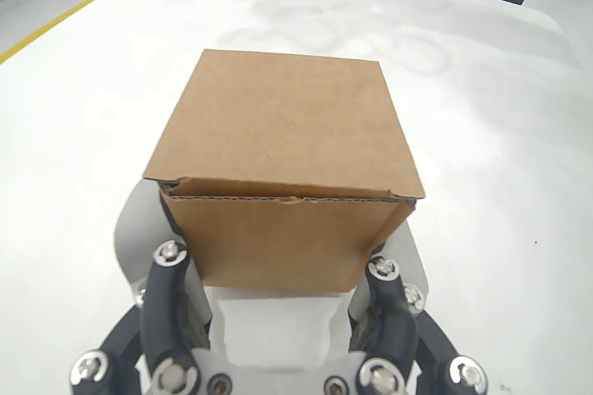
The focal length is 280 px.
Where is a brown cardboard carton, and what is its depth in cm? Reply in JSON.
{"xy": [282, 166], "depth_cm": 8.2}
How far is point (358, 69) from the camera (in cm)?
11.8
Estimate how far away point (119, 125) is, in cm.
21.7
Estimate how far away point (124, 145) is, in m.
0.205
